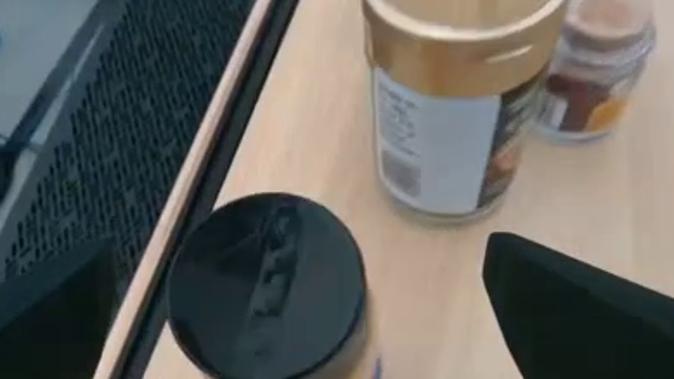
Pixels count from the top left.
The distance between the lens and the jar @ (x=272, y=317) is 11.4 cm.
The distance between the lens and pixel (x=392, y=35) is 16.1 cm.
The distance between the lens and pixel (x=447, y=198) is 22.2 cm.
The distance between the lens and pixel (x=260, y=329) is 11.3 cm.
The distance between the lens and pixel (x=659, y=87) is 27.1 cm.
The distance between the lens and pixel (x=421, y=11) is 17.1 cm.
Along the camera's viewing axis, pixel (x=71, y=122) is 67.8 cm out.
